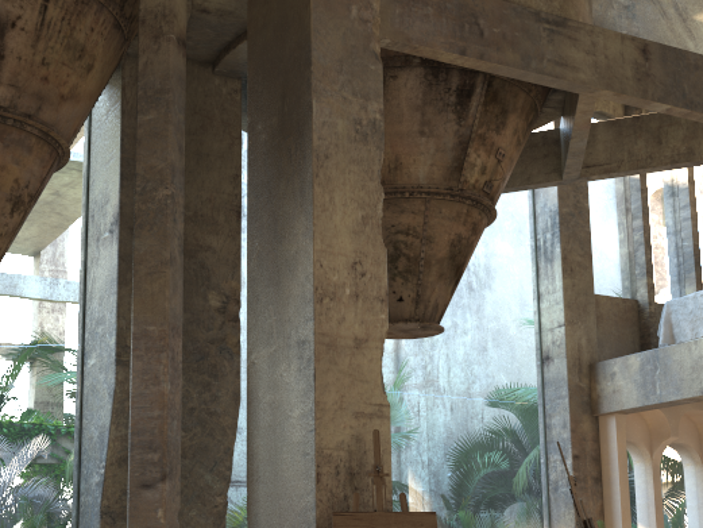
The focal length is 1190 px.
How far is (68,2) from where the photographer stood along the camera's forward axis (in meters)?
9.93

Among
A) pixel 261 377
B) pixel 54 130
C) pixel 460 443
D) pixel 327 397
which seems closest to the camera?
pixel 327 397

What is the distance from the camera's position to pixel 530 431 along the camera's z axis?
58.4 m

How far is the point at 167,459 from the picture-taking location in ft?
29.8

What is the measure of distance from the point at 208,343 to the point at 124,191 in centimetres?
173

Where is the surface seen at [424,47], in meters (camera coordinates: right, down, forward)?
(0.63, -1.89, 10.67)

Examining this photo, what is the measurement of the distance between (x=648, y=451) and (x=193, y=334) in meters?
7.91

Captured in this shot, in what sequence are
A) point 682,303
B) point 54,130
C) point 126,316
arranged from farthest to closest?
point 682,303 → point 126,316 → point 54,130

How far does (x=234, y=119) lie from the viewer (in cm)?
1259

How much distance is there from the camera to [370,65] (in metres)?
9.18

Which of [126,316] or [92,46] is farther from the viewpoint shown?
[126,316]

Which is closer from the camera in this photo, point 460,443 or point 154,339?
point 154,339

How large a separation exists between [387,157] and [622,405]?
597cm

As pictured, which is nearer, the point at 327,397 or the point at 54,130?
the point at 327,397

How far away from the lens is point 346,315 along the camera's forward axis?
8.53 metres

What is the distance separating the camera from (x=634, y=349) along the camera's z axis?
17.2 meters

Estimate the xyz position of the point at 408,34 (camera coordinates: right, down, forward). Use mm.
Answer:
(485, -1999, 10599)

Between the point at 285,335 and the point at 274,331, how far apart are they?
0.19 m

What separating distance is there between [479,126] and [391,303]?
1.96 meters

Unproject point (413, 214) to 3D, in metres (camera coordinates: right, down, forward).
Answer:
(0.61, -0.49, 11.96)

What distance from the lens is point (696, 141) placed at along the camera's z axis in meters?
13.7

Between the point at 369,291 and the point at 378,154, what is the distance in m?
1.07

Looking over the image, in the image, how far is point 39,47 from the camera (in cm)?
984
